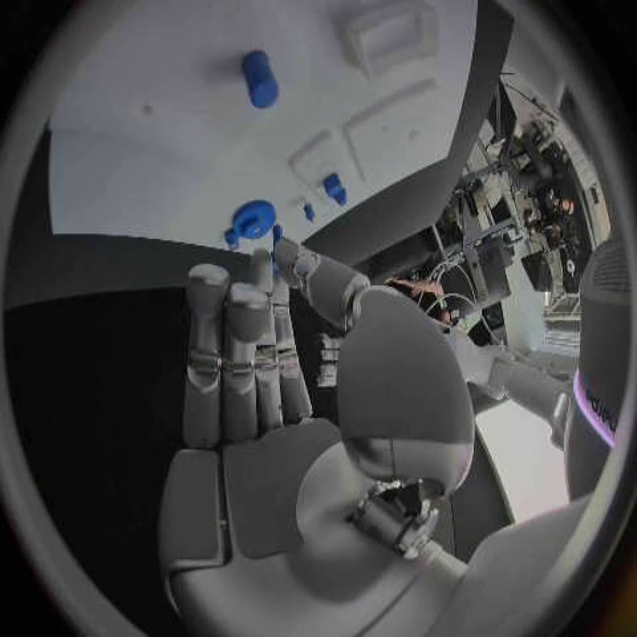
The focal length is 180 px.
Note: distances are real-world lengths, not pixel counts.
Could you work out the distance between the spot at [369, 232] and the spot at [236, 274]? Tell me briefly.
They're about 369 millimeters apart.

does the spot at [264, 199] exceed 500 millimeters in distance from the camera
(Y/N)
N

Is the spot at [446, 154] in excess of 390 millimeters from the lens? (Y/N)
N

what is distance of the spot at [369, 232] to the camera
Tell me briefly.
Estimated at 476 millimeters.

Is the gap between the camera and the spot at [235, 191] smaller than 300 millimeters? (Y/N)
Y

